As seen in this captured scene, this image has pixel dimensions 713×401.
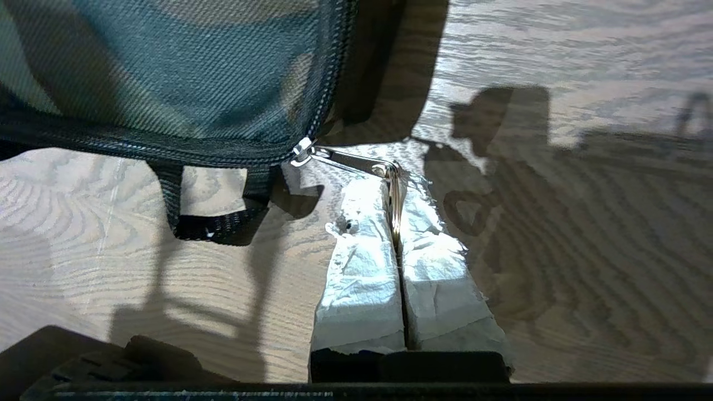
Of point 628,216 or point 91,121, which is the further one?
point 628,216

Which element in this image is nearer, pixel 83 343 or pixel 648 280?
pixel 648 280

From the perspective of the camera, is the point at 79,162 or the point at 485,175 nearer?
the point at 485,175

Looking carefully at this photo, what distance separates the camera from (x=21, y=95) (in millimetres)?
132

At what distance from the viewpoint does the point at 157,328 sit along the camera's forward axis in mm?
366

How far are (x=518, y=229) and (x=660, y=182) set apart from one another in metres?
0.100

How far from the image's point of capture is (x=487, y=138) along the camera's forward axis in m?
0.267

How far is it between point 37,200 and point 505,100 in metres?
0.443

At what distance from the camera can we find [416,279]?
81 millimetres

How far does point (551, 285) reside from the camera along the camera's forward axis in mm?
284

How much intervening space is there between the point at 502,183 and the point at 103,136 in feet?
0.812

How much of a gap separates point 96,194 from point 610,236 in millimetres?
446

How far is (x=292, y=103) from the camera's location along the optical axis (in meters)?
0.117

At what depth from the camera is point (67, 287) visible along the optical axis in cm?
37.3

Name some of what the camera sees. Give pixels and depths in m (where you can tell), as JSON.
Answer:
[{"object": "bag", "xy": [167, 72], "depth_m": 0.119}, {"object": "black strap", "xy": [211, 222]}]

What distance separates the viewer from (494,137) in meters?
0.266

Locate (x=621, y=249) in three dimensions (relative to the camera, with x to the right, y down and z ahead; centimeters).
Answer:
(19.7, 3.5, 26.7)

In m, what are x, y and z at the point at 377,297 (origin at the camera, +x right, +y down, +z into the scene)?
(0.004, 0.020, 0.077)
